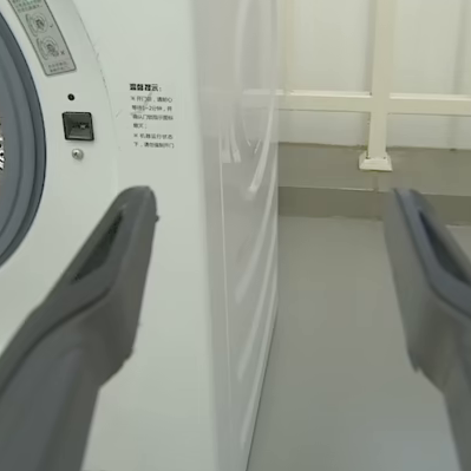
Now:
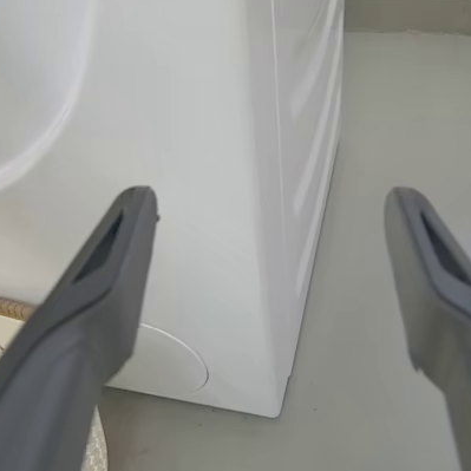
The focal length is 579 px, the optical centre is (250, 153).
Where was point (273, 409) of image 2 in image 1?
out of view
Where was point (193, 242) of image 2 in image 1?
[162, 401]
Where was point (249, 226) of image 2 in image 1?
[205, 387]
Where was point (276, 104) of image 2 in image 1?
[226, 297]
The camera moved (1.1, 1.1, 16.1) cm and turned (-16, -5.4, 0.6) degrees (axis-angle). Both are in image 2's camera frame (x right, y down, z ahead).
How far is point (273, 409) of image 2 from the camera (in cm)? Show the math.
Match in image 1: out of view, so can't triangulate
Depth: about 46.9 cm
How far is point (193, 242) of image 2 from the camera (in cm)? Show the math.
Match in image 1: (162, 401)
Lens distortion: small
With the camera's turn undone = (162, 401) rotated by (16, 5.4, -0.6) degrees = (223, 225)
Disparity in x = 223 - 193 = 30 px
Pixels from centre = 223 - 250 = -27 px
Depth = (focal length * move right - pixels from centre * move ahead) / disparity = (579 * 1.1 - (-27) * 16.1) / 30 = (636.9 - (-434.7)) / 30 = 1071.6 / 30 = 35.7 cm
